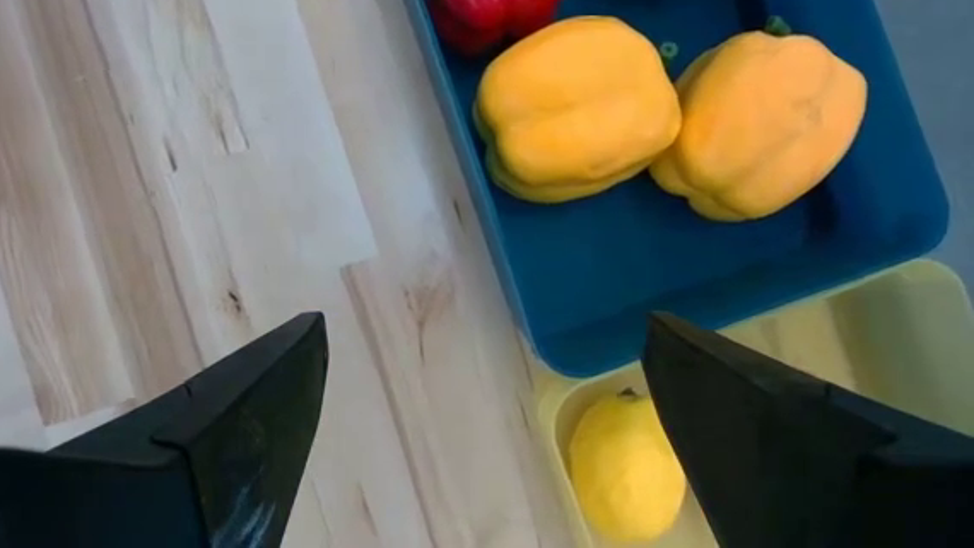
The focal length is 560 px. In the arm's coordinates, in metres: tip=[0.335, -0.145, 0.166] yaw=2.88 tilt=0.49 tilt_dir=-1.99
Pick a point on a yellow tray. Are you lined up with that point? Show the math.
Yellow tray: pixel (889, 335)
Going straight down, the gripper lands at: (429, 326)
Error right in the image ≈ 0.223 m
Error up in the image ≈ -0.002 m
Image right, in the arm's axes = (cos(yaw), sin(yaw)) = (cos(2.88), sin(2.88)) = (-0.966, 0.259)
Image up, in the arm's axes = (-sin(yaw), cos(yaw)) = (-0.259, -0.966)
Move = error right · image right + error up · image up = 0.223 · (-0.966, 0.259) + (-0.002) · (-0.259, -0.966) = (-0.215, 0.060) m
Target = tip + move = (0.335, -0.145) + (-0.215, 0.060) = (0.120, -0.085) m
Distance to move = √((-0.215)² + 0.060²) = 0.223 m
Lined up (within 0.02 m)? 0.223 ≥ 0.02, so no
